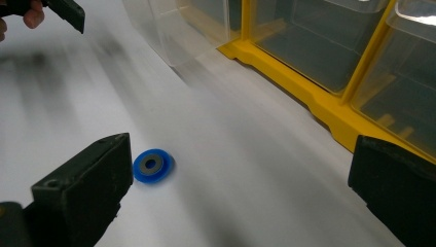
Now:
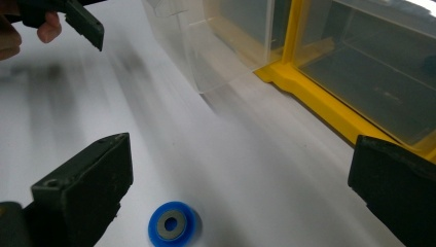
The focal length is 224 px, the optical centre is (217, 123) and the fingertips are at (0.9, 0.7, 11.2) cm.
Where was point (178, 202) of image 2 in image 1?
[157, 149]
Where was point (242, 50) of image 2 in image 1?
[208, 33]
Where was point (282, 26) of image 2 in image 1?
[238, 9]
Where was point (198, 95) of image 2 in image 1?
[170, 68]
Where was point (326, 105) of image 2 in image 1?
[277, 71]
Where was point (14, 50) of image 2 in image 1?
[1, 37]
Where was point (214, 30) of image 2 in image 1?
[186, 18]
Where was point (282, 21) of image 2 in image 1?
[237, 4]
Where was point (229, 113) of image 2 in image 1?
[200, 84]
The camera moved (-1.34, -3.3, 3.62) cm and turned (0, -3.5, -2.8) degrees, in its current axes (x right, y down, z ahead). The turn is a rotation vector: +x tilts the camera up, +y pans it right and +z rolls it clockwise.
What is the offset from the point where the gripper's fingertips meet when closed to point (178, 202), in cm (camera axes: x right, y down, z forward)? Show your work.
In image 1: (157, 149)
Lens distortion: small
Without the rotation = (157, 149) rotated by (0, 3.5, 2.8) degrees = (170, 146)
Disparity in y = 146 - 202 = -56 px
Pixels from centre = 146 - 123 = 23 px
Depth = (focal length × move down - pixels from centre × move ahead) / disparity = (224 × (-3.3) - 23 × 3.62) / (-56) = (-739.2 - 83.26) / (-56) = -822.46 / (-56) = 14.7 cm
Right of the camera = (x - centre x) × depth / focal length = (178 - 217) × 14.7 / 224 = -2.6 cm
Down from the camera = (y - centre y) × depth / focal length = (202 - 123) × 14.7 / 224 = 5.2 cm
From the fingertips = (right, down, depth) - fingertips = (-2.6, 5.2, 14.7) - (0.9, 0.7, 11.2) = (-3.5, 4.5, 3.5) cm
Between the fingers? no
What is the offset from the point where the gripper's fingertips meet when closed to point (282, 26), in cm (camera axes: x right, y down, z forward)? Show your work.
In image 1: (238, 9)
Lens distortion: small
Without the rotation = (238, 9) rotated by (0, 3.5, 2.8) degrees = (258, 10)
Disparity in x = 258 - 282 = -24 px
Pixels from centre = 258 - 217 = 41 px
Depth = (focal length × move right - pixels from centre × move ahead) / disparity = (224 × (-1.34) - 41 × 3.62) / (-24) = (-300.16 - 148.42) / (-24) = -448.58 / (-24) = 18.7 cm
Right of the camera = (x - centre x) × depth / focal length = (282 - 217) × 18.7 / 224 = 5.4 cm
Down from the camera = (y - centre y) × depth / focal length = (26 - 123) × 18.7 / 224 = -8.1 cm
From the fingertips = (right, down, depth) - fingertips = (5.4, -8.1, 18.7) - (0.9, 0.7, 11.2) = (4.5, -8.8, 7.5) cm
Between the fingers? no
